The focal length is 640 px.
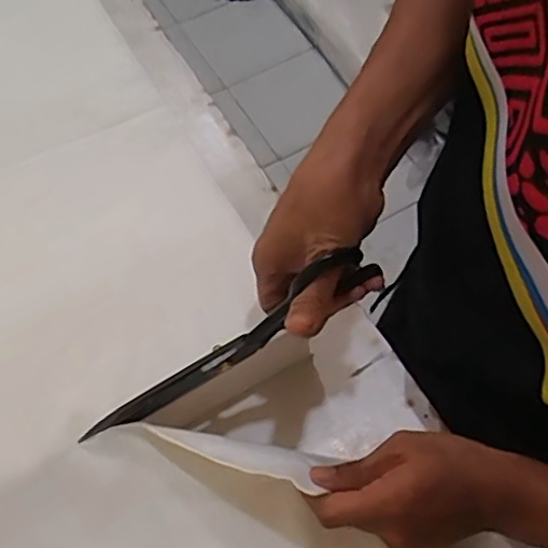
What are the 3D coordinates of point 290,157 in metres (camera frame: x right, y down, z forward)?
(0.043, -0.309, 1.742)

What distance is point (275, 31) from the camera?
192.4 centimetres

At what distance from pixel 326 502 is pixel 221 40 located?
5.679 ft

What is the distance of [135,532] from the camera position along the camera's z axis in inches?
18.62

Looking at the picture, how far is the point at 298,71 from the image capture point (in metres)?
1.866

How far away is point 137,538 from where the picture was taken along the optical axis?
471 millimetres

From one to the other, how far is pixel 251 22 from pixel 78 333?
164.4 centimetres

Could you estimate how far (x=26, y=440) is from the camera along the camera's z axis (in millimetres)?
480

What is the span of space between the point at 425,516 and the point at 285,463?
100 millimetres

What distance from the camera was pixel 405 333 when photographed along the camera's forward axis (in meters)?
0.597

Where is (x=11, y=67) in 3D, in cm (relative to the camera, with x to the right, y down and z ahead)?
(-28.2, -22.1, 70.8)

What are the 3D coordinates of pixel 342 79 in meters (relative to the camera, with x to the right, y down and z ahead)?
(0.185, -0.520, 1.755)

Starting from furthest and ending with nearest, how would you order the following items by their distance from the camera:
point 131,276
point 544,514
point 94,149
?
point 94,149 → point 131,276 → point 544,514

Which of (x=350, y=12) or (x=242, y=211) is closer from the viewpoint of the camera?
(x=242, y=211)

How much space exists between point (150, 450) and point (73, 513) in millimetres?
71

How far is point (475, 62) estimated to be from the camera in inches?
15.67

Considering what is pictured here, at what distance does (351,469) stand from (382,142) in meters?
0.222

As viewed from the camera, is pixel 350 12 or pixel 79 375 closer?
pixel 79 375

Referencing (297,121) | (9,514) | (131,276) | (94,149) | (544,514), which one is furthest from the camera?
(297,121)

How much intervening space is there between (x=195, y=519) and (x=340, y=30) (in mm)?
1583

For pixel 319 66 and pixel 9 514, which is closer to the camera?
pixel 9 514

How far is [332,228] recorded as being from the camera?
1.359ft

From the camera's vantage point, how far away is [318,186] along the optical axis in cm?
41.5
